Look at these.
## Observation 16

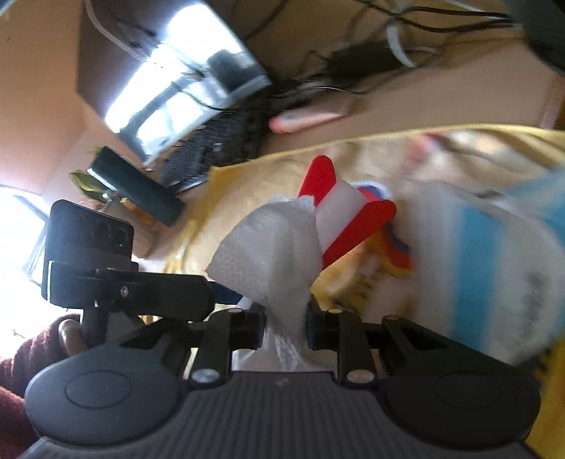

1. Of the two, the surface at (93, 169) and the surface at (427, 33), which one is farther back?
surface at (93, 169)
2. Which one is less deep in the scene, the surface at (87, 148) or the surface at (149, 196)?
surface at (149, 196)
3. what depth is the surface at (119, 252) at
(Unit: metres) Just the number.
0.208
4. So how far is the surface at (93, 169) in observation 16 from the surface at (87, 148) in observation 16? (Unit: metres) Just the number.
1.159
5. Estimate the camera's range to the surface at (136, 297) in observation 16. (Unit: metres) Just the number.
0.099
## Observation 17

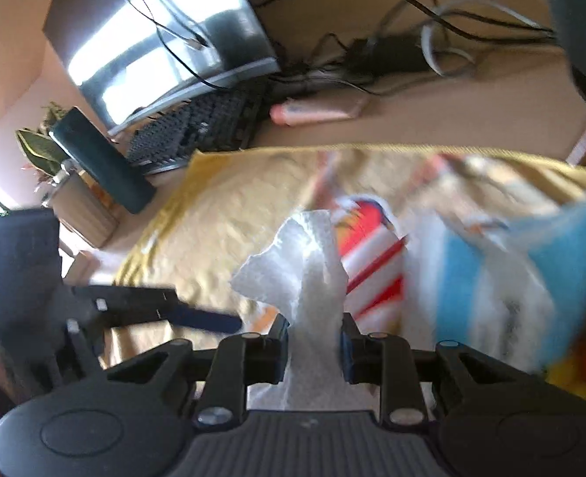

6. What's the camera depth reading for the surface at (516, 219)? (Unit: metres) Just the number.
0.175
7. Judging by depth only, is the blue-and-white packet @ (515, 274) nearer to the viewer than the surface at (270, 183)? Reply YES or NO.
YES
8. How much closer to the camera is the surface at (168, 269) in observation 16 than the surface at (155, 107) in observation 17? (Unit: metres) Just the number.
0.151
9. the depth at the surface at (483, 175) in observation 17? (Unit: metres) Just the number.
0.209
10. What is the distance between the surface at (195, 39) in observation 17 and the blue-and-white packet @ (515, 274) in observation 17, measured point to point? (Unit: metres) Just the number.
0.424
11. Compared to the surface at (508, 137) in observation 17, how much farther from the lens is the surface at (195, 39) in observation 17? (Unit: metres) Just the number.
0.132
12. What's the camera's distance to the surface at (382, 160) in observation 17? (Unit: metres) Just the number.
0.278
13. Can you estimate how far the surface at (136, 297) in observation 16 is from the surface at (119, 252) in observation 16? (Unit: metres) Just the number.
0.140
